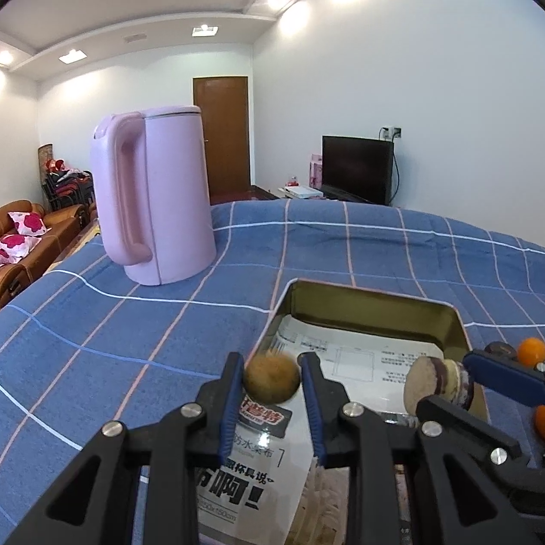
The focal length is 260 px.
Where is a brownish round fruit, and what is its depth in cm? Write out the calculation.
Position in the image: (272, 375)
Edges: (271, 352), (271, 404)
Apparent span = 404 − 352 = 52 px
Actual span ≈ 2.3 cm
Depth = focal length × actual span / apparent span = 260 × 2.3 / 52 = 11.5 cm
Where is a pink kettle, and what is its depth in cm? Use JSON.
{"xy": [148, 156], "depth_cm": 22.7}
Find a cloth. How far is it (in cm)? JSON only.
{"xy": [88, 348], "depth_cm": 20.6}
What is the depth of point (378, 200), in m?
1.498
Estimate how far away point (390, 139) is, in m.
1.355
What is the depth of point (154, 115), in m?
0.209
